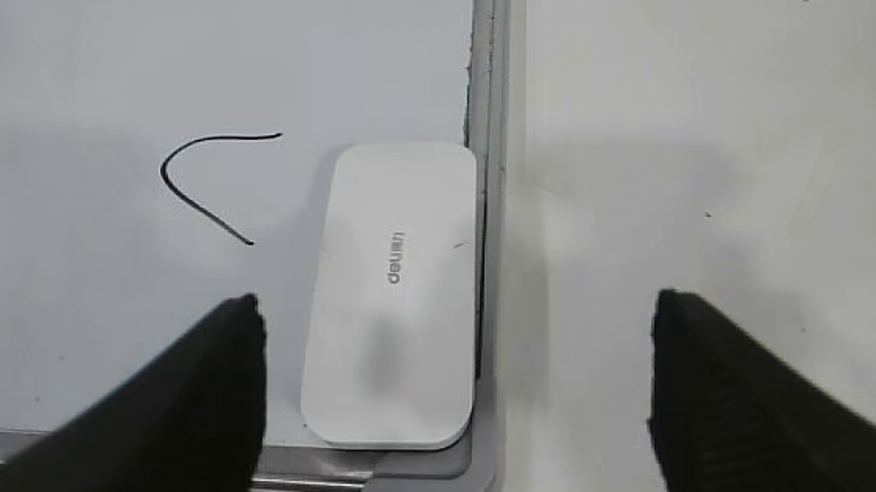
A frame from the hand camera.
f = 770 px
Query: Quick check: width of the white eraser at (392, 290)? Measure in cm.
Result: 5.8 centimetres wide.
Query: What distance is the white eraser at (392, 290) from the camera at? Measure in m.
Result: It's about 0.277 metres away.
